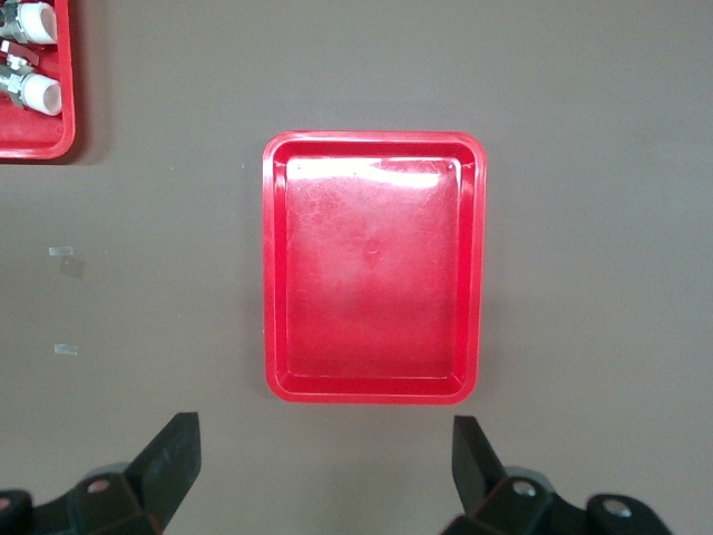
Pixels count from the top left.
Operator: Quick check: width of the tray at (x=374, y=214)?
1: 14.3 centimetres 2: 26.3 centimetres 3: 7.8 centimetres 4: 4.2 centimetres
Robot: 2
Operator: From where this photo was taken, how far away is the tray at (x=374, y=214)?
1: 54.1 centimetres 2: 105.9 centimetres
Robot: 1
